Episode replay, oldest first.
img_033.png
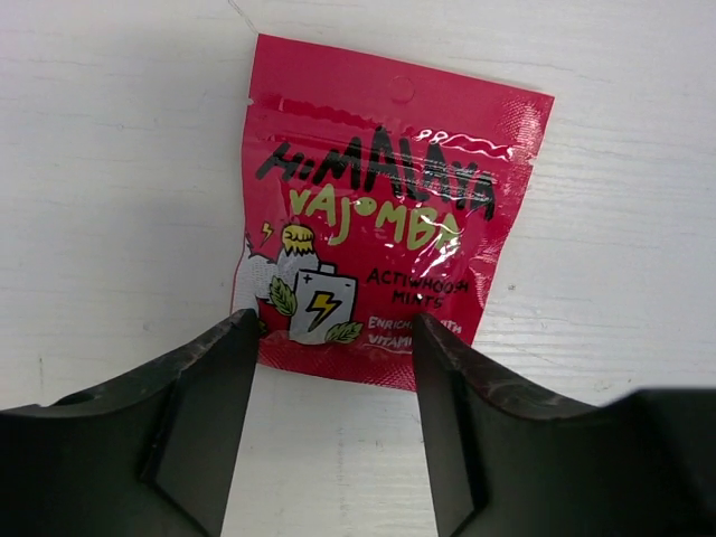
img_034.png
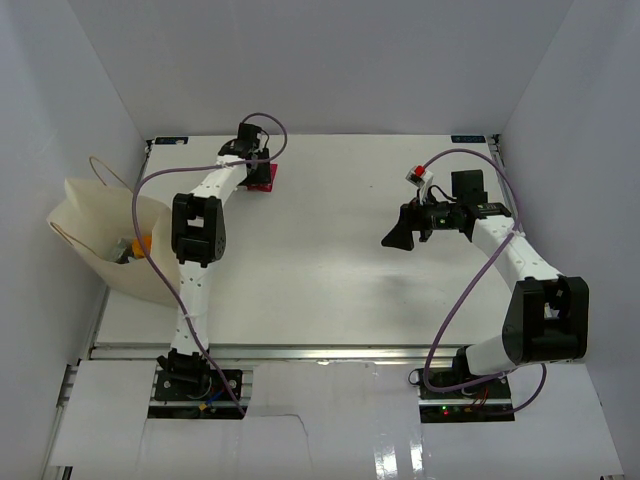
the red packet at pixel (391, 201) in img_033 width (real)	8 centimetres.
